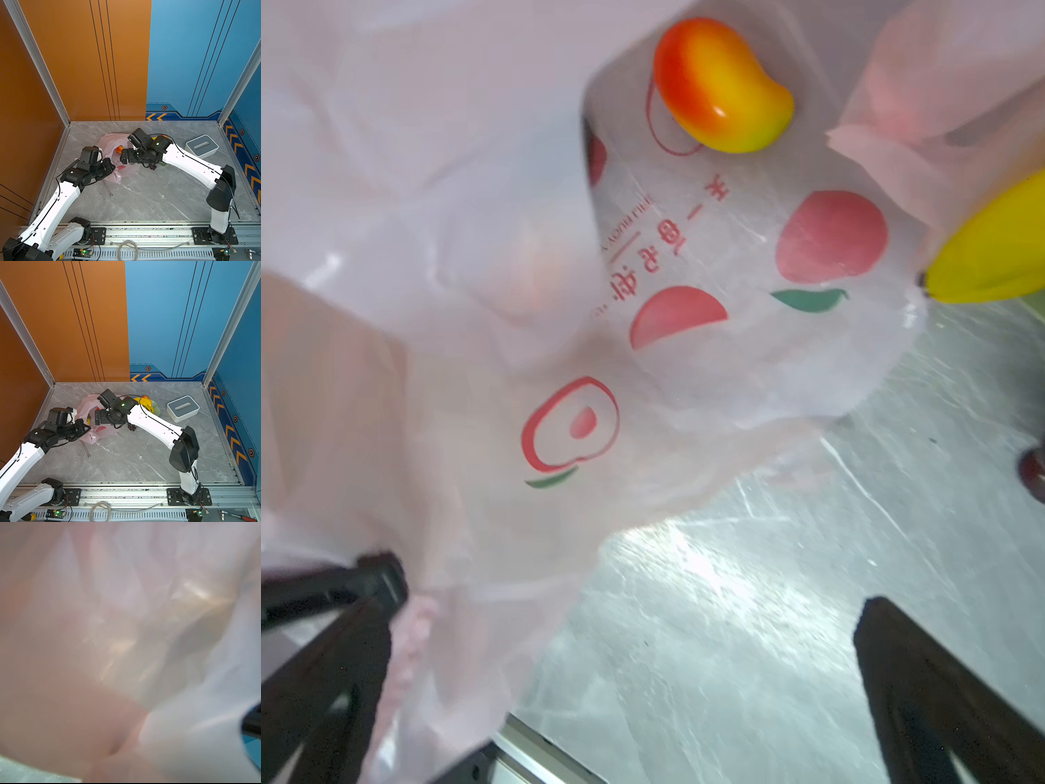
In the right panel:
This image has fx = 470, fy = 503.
What lateral offset do the fingertips have to make up to be aligned with the red-orange mango at pixel (724,85)? Use centimetres.
5.2 centimeters to the right.
So how far away from us is the red-orange mango at pixel (724,85) in this picture? Use centimetres.
Around 23.9 centimeters.
image from the wrist: is it up or down to get on the red-orange mango at pixel (724,85)
Up.
